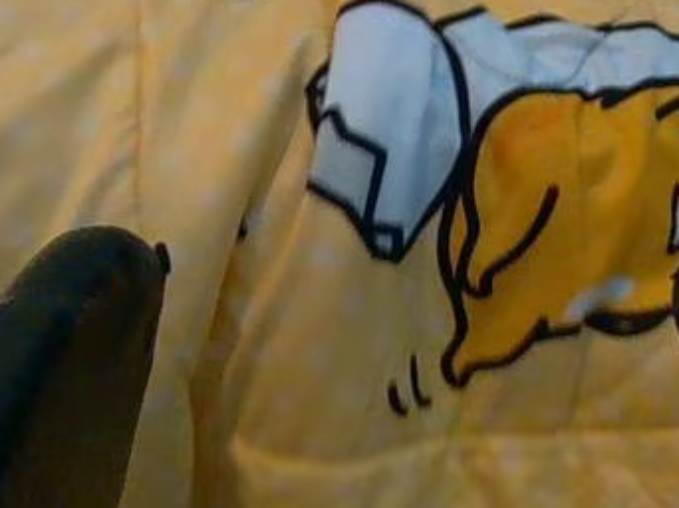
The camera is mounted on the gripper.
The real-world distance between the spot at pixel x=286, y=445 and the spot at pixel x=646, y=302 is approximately 17 cm.
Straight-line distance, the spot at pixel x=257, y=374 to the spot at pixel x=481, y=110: 15 cm.
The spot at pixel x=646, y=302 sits 35 cm from the camera.
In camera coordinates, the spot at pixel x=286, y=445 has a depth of 36 cm.
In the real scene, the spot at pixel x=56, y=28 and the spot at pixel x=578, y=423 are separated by 29 cm, point to point.
